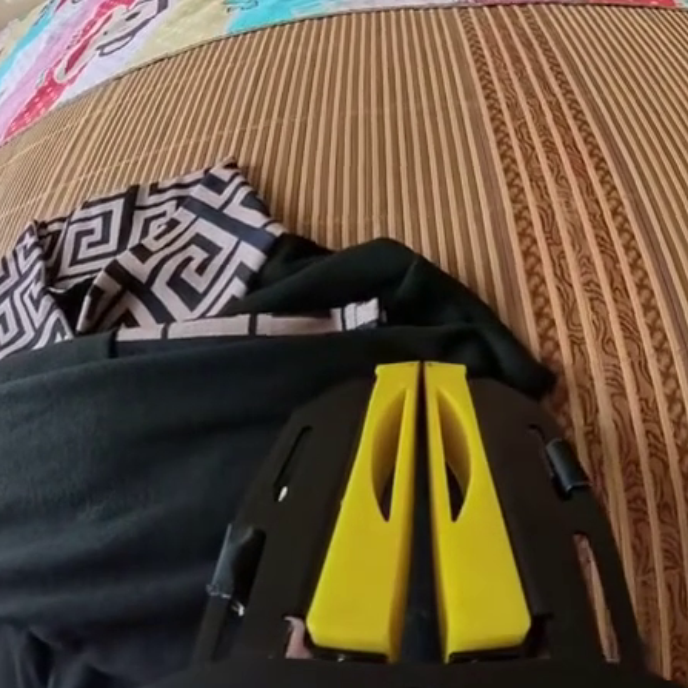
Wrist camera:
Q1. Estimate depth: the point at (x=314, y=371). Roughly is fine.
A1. About 16 cm

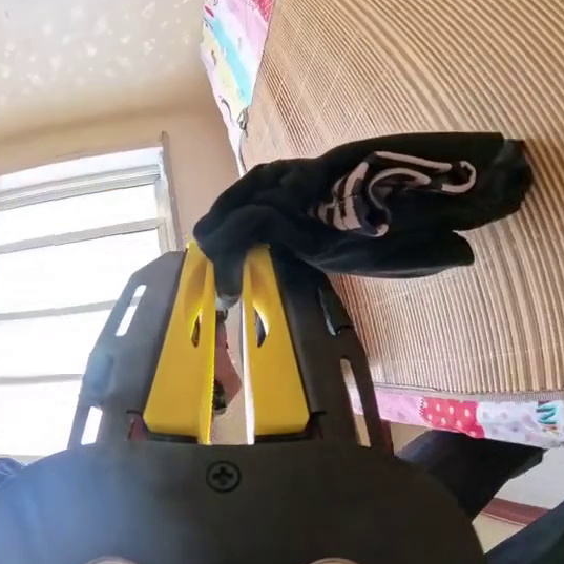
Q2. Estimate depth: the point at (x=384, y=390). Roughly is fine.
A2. About 48 cm

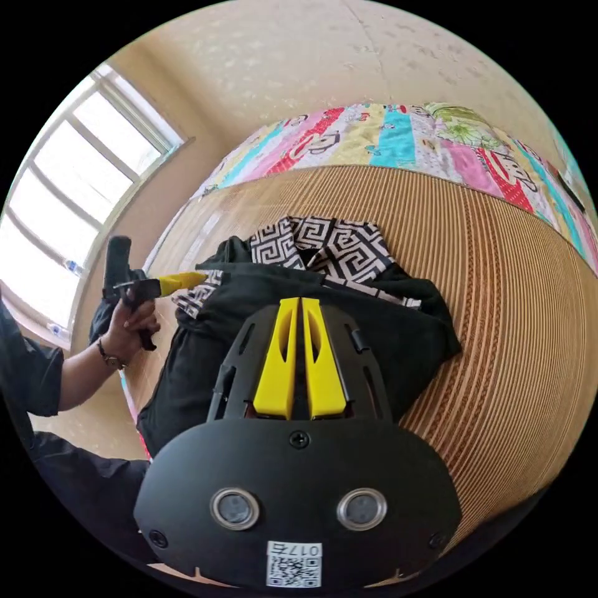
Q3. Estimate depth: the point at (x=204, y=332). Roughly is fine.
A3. About 28 cm

